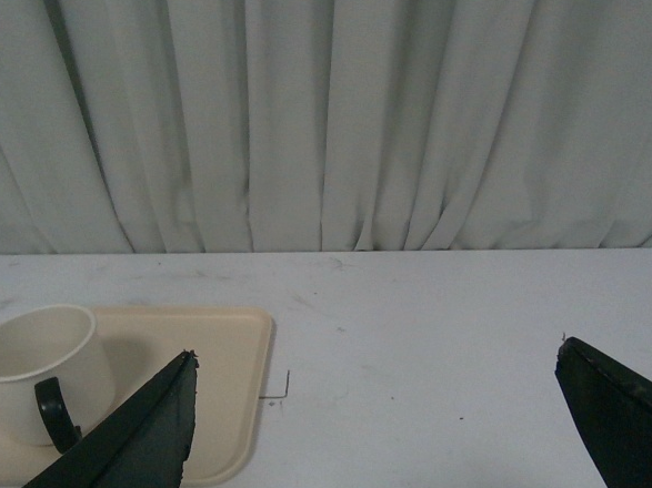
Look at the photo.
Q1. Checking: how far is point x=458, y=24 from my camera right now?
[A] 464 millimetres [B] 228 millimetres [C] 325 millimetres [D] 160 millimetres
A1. A

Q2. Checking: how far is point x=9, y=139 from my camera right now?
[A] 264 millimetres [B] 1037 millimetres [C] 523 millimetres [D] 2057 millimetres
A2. C

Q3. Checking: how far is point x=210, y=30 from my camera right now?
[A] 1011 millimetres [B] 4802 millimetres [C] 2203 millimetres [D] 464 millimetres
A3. D

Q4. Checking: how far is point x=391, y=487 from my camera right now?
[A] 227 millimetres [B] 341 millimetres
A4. B

